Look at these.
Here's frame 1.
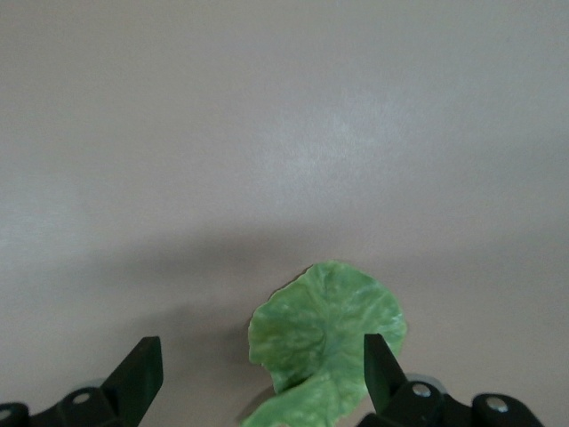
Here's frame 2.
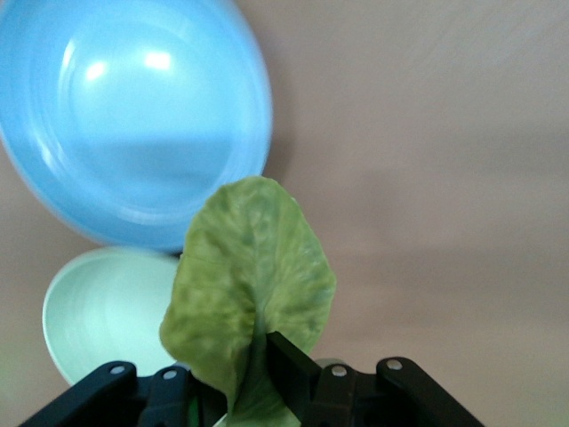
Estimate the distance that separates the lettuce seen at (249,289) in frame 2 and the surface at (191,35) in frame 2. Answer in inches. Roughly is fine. Best guess: 7 inches.
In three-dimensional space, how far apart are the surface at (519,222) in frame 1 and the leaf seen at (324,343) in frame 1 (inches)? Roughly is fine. About 7 inches apart.
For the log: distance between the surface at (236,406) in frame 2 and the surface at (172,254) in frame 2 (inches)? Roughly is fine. Roughly 7 inches in a straight line.
